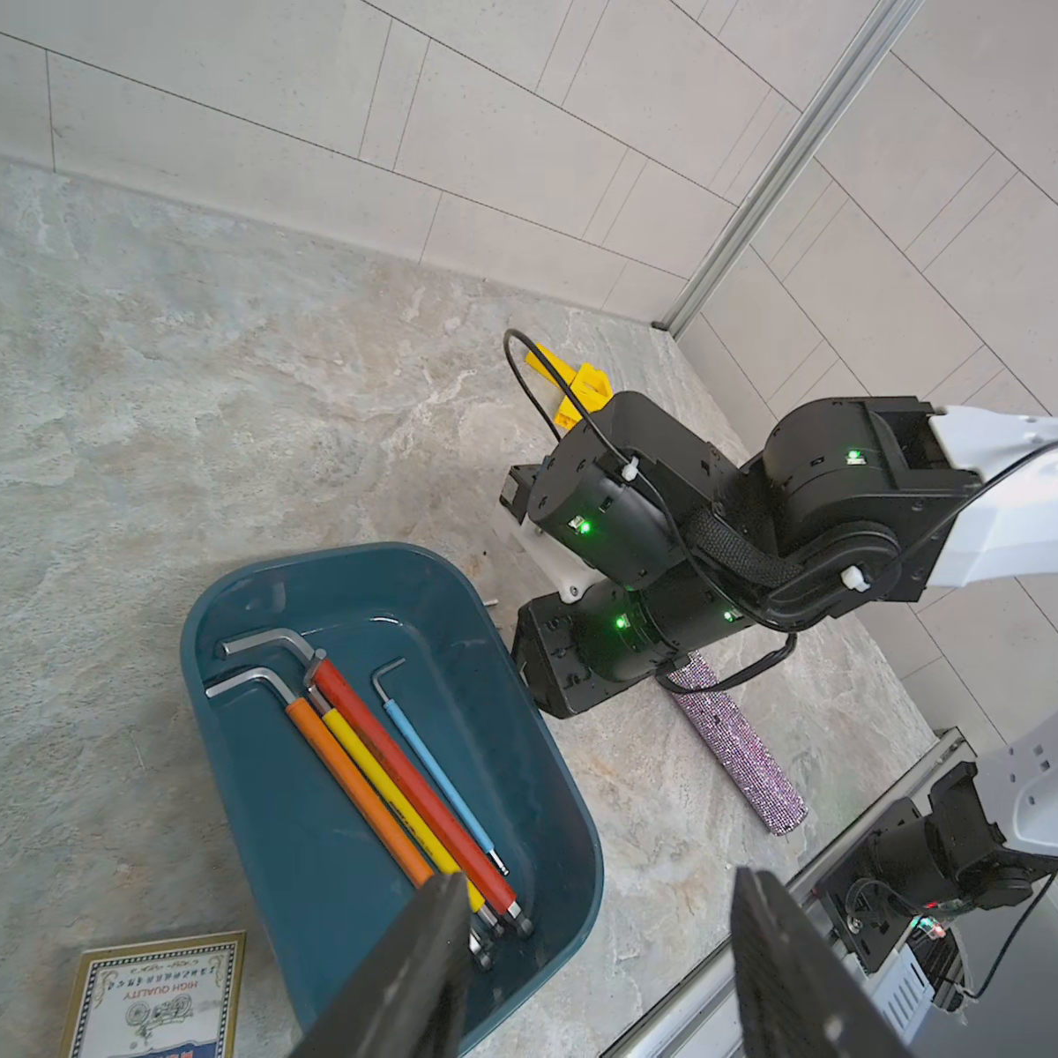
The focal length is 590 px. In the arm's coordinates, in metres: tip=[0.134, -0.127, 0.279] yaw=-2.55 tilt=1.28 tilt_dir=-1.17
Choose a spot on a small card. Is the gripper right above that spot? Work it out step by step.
Small card: at (156, 994)
Spot straight below the gripper: (285, 1050)
Error right in the image ≈ -0.057 m
Error up in the image ≈ 0.013 m
Image right, in the arm's axes = (cos(yaw), sin(yaw)) = (cos(-2.55), sin(-2.55)) = (-0.830, -0.558)
Image up, in the arm's axes = (-sin(yaw), cos(yaw)) = (0.558, -0.830)
Move = error right × image right + error up × image up = -0.057 × (-0.830, -0.558) + 0.013 × (0.558, -0.830) = (0.055, 0.021) m
Target = tip + move = (0.134, -0.127) + (0.055, 0.021) = (0.189, -0.106) m
Distance to move = √(0.055² + 0.021²) = 0.059 m
Lined up (within 0.02 m)? 0.059 ≥ 0.02, so no
